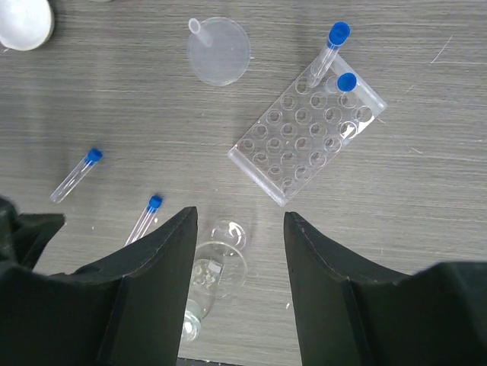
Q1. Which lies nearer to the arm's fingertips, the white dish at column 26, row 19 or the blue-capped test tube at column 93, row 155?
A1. The blue-capped test tube

